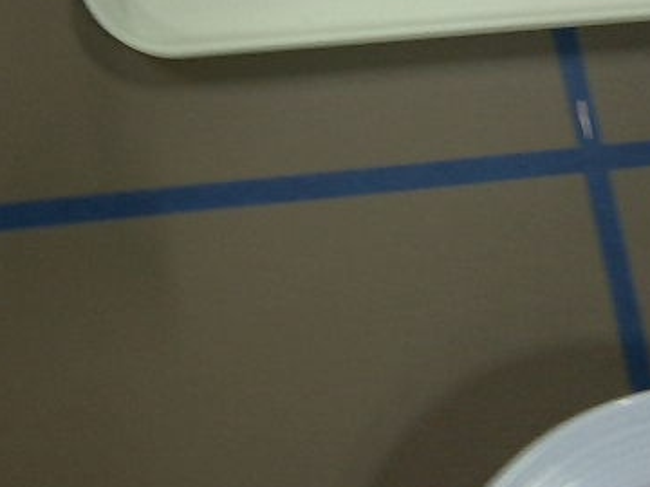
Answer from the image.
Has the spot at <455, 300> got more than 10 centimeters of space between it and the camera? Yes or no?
yes
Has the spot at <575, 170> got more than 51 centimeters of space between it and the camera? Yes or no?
no
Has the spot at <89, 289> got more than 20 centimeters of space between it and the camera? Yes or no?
yes
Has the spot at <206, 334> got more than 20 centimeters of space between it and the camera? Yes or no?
yes
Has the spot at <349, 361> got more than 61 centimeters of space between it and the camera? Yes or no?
no
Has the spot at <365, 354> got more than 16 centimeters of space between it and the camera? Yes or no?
yes
